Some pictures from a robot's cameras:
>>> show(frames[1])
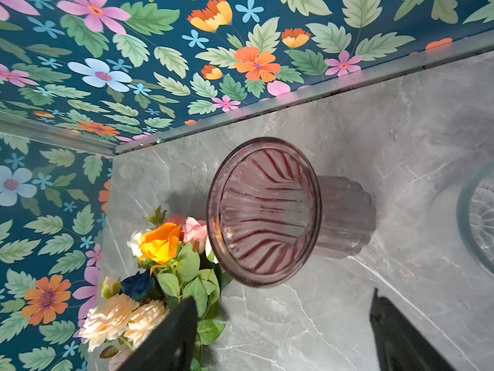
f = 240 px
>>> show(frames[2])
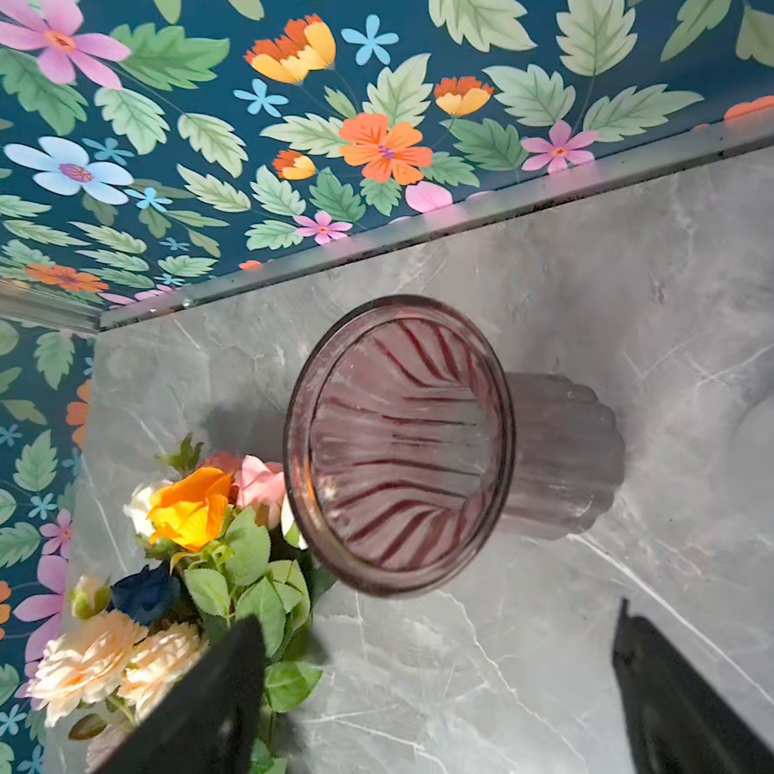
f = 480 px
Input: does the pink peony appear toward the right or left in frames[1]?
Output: left
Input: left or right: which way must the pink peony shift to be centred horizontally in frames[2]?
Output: right
